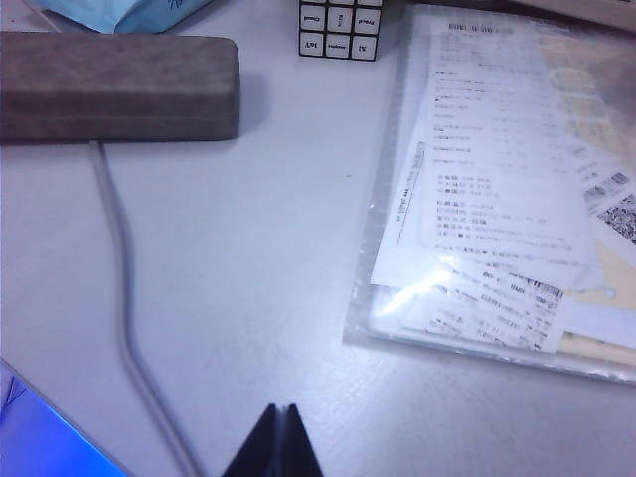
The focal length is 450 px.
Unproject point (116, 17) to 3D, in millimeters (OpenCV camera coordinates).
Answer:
(-142, -151, 312)

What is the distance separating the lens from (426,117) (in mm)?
275

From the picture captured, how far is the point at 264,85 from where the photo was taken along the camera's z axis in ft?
1.01

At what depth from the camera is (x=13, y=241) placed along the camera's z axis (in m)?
0.21

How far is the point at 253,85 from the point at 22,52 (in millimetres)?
134

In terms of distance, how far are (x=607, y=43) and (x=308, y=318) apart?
325 mm

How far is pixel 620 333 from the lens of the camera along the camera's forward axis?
0.18m

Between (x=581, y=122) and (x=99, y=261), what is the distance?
27.5 cm

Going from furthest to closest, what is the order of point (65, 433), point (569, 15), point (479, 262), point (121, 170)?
point (569, 15)
point (121, 170)
point (479, 262)
point (65, 433)

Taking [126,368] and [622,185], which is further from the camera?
[622,185]

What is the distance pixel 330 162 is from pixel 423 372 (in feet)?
0.43

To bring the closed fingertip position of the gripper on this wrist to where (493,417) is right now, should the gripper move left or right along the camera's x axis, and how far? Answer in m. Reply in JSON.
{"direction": "right", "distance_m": 0.072}

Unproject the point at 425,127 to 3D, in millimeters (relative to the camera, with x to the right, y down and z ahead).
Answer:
(60, -65, 268)

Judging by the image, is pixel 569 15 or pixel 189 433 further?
pixel 569 15

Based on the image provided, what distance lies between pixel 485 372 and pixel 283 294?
8.9cm

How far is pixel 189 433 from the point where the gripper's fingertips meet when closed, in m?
0.08

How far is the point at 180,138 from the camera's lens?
264 millimetres

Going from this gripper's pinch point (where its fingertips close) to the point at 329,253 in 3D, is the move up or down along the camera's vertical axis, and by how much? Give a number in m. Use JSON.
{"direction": "up", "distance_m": 0.029}

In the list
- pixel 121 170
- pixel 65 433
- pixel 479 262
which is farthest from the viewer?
pixel 121 170

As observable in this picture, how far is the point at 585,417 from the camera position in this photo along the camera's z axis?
0.555ft

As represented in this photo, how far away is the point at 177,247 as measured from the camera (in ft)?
0.71

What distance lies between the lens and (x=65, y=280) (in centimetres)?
20.2

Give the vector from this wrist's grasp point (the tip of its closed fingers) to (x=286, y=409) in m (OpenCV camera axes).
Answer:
(-0.005, 0.027, 0.072)

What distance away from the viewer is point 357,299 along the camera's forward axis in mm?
199

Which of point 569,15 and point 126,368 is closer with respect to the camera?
point 126,368

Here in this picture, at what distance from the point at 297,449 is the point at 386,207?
165mm

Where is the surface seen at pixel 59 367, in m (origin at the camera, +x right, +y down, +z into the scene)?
(-0.102, 0.050, 0.176)
